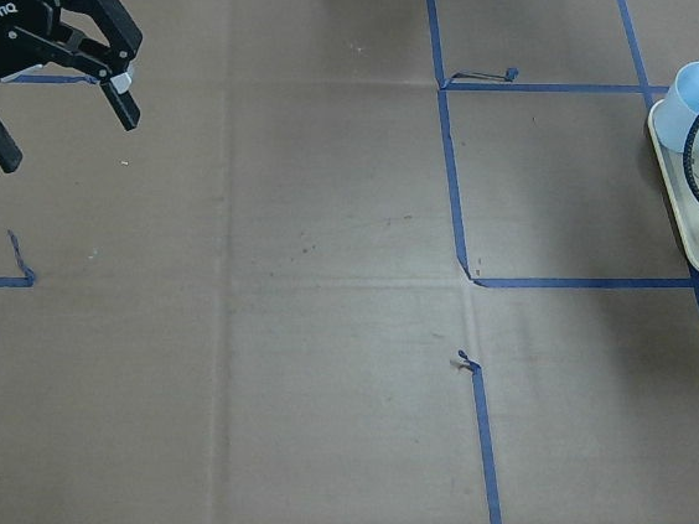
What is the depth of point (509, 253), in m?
0.885
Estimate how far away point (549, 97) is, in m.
0.988
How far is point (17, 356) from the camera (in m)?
0.806
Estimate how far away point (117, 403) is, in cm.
79.2
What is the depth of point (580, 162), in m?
0.944
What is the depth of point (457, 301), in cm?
85.8
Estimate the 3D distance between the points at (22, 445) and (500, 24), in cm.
69.4
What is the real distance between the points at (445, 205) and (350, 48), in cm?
22.1
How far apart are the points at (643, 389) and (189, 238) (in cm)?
46.5
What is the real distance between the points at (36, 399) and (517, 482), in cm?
44.2
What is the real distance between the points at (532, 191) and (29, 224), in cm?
52.5
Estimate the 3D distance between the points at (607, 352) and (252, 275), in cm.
35.4
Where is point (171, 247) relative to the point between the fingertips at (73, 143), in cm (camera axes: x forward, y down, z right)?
29.3, 10.1, 2.4
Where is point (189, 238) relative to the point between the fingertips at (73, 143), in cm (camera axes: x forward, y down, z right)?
29.8, 9.3, 4.1
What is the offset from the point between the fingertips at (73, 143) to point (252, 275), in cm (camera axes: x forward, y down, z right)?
28.3, 12.8, 10.5
